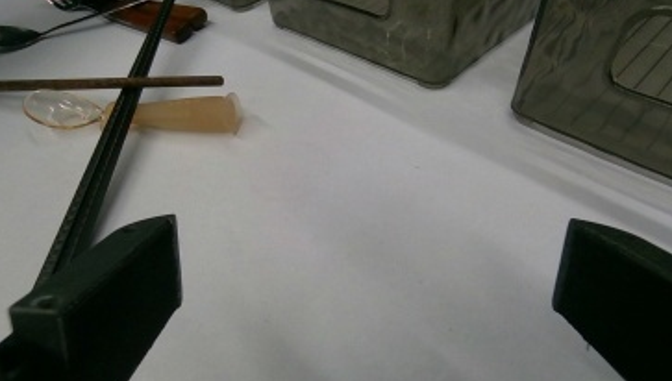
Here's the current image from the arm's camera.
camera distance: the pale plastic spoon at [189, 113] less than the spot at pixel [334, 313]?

no

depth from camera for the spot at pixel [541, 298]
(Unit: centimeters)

about 13.9 cm

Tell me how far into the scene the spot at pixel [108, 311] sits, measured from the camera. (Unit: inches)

about 2.4 in

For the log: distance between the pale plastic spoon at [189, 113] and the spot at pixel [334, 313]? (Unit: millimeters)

about 136 mm

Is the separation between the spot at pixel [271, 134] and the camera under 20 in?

yes

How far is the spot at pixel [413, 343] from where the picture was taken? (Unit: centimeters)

about 13.4 cm

